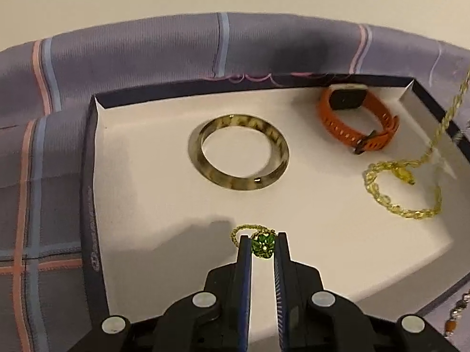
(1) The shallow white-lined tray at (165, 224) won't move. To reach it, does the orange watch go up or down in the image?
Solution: Down.
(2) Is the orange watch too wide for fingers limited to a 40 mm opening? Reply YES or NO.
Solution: YES.
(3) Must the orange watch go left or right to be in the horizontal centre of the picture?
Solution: Left.
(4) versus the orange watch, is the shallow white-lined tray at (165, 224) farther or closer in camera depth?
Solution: Closer.
